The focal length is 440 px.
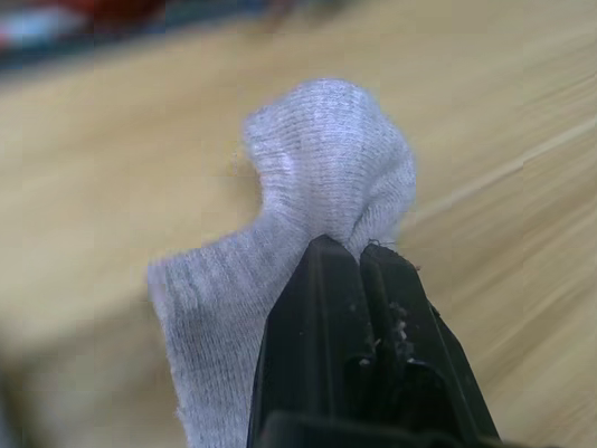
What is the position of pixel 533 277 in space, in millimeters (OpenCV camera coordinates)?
(85, 19, 155)

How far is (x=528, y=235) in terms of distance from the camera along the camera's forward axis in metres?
0.164

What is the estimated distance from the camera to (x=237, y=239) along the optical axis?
10.4 cm

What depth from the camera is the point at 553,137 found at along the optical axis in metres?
0.188

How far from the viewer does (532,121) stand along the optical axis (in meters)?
0.192

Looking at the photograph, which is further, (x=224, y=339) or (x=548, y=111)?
(x=548, y=111)

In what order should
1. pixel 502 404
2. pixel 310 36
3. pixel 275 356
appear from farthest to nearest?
pixel 310 36
pixel 502 404
pixel 275 356

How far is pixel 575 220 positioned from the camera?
169mm

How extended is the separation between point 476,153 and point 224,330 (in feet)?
0.448

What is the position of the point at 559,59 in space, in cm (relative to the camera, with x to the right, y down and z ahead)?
(12.9, -8.1, 21.3)

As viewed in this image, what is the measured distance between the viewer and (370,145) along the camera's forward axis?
4.06 inches

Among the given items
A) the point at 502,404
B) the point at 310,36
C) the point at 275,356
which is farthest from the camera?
the point at 310,36

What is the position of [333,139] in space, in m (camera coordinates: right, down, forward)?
(0.008, -0.019, 0.100)

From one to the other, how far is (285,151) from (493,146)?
117 mm

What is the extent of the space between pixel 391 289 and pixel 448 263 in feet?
0.295

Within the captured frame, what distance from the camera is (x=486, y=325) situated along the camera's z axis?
146 millimetres

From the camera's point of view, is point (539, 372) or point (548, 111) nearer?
point (539, 372)

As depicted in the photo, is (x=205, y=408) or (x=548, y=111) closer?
(x=205, y=408)

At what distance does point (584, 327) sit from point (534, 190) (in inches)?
2.22

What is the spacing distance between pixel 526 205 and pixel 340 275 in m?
0.126

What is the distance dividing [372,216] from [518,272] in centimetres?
8.2

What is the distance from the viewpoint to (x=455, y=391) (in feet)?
0.198

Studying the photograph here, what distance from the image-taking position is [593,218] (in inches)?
6.68
